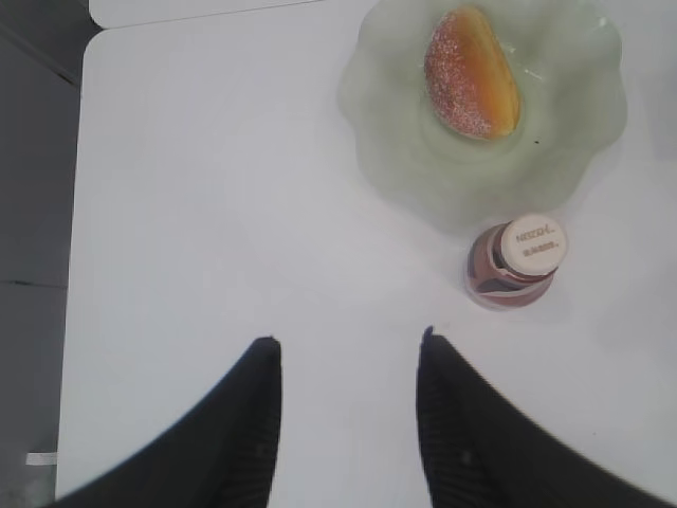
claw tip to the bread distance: 0.330 m.
